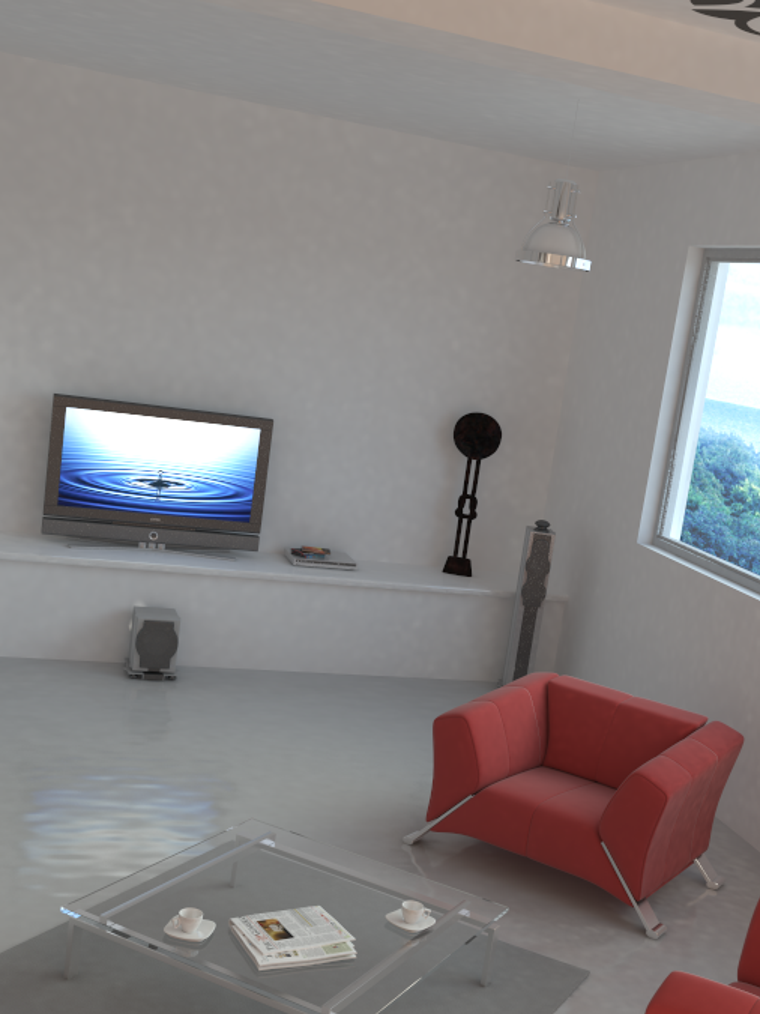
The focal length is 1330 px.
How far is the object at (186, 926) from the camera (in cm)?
438.4
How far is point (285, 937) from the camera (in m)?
4.423
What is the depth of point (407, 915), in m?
4.653
